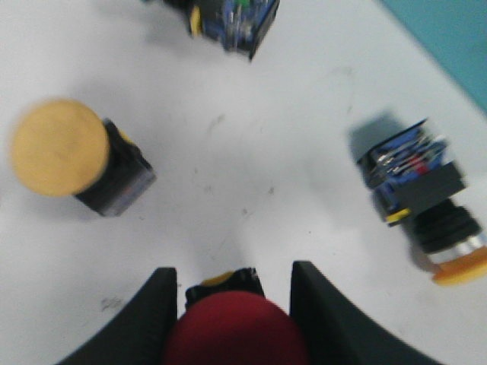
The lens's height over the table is 21.2 cm.
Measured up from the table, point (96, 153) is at 7.3 cm.
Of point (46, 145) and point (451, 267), point (451, 267) is lower.
